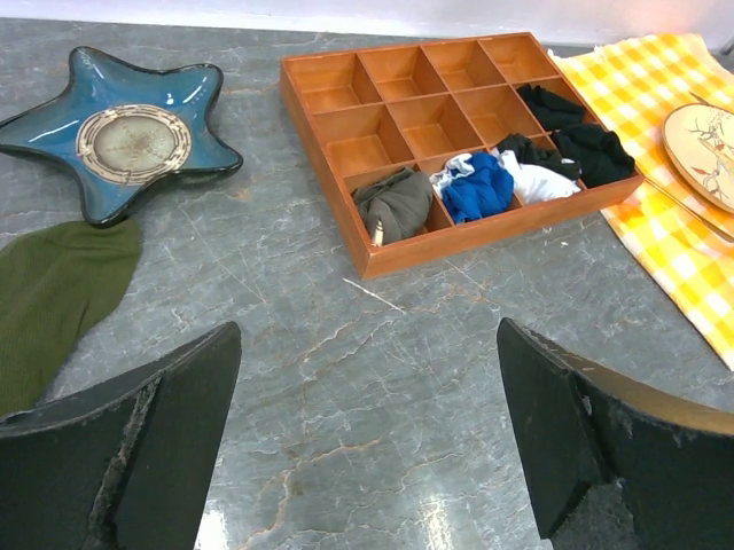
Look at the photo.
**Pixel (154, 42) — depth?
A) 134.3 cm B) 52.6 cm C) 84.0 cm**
B

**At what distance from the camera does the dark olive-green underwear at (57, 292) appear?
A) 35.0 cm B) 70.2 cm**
A

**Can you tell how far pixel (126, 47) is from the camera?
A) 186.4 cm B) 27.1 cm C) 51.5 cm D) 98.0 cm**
C

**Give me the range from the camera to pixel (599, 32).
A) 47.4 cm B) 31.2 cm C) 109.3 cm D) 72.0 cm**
D

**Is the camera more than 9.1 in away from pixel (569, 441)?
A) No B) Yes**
A

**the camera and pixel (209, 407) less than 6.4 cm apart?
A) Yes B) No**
B

